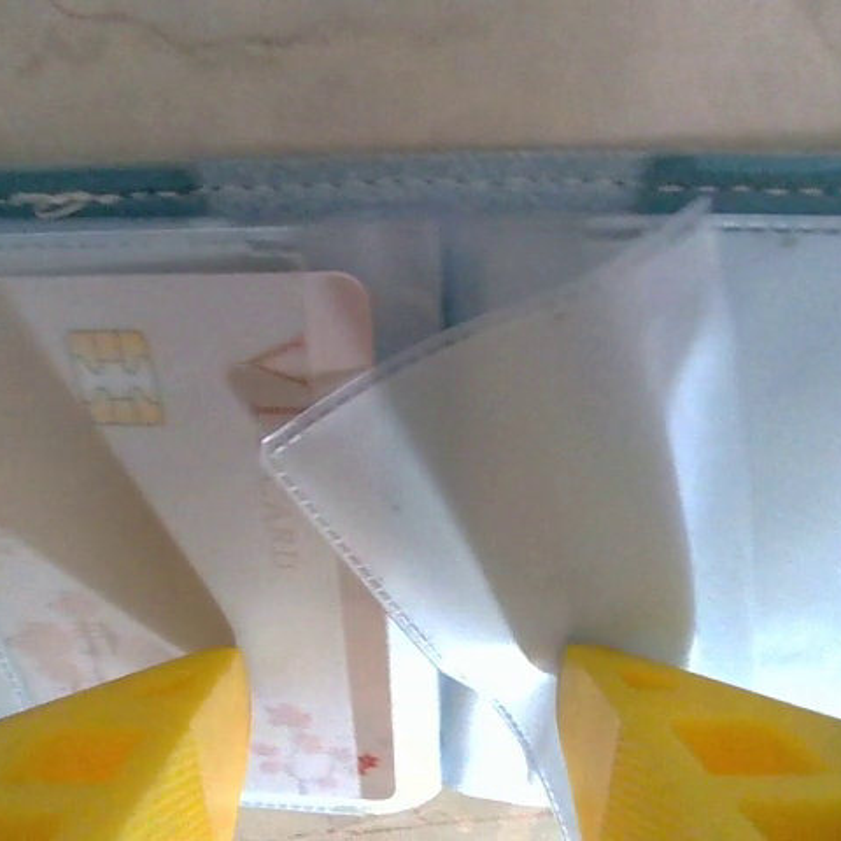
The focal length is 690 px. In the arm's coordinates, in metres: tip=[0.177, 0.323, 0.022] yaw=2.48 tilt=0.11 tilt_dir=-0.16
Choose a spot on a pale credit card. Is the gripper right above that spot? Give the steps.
Pale credit card: pixel (181, 473)
Where the gripper would land: (404, 665)
Error right in the image ≈ -0.027 m
Error up in the image ≈ 0.030 m
Image right, in the arm's axes = (cos(yaw), sin(yaw)) = (cos(2.48), sin(2.48)) = (-0.789, 0.614)
Image up, in the arm's axes = (-sin(yaw), cos(yaw)) = (-0.614, -0.789)
Move = error right · image right + error up · image up = -0.027 · (-0.789, 0.614) + 0.030 · (-0.614, -0.789) = (0.003, -0.040) m
Target = tip + move = (0.177, 0.323) + (0.003, -0.040) = (0.180, 0.283) m
Distance to move = √(0.003² + (-0.040)²) = 0.040 m
Lined up (within 0.02 m)? 0.040 ≥ 0.02, so no
